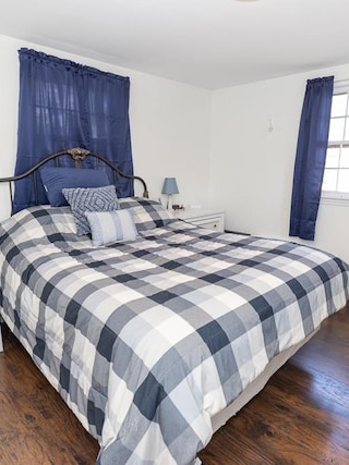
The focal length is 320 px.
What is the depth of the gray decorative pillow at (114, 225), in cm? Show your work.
Edge pixels: (90, 229), (134, 222)
Real size ≈ 34.4 cm
Apparent size = √((134 - 90)² + (229 - 222)²) = 45 px
Depth = focal length × real size / apparent size = 320 × 34.4 / 45 = 244.6 cm
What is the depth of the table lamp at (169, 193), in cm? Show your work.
Edge pixels: (169, 177), (169, 209)
Real size ≈ 37.2 cm
Apparent size = 209 - 177 = 32 px
Depth = focal length × real size / apparent size = 320 × 37.2 / 32 = 372.0 cm
